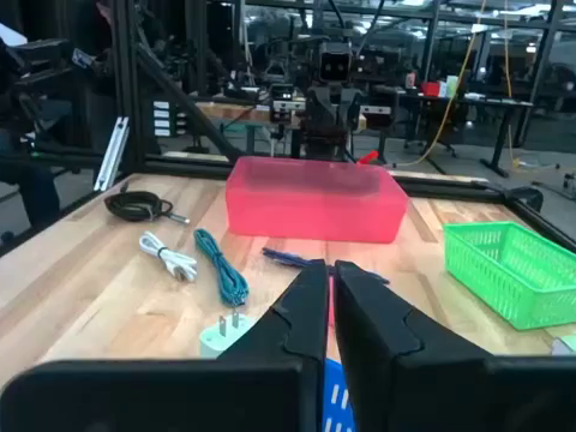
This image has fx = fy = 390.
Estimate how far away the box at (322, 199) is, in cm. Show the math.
Actual size: about 24.6 cm
Edges: (226, 194), (406, 205)
Size in the image = sqrt((406 - 226)^2 + (205 - 194)^2) = 180 px
Depth = focal length * actual size / size in the image = 390 * 24.6 / 180 = 53.3 cm
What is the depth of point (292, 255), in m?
0.477
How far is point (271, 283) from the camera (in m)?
0.439
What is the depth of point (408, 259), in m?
0.516
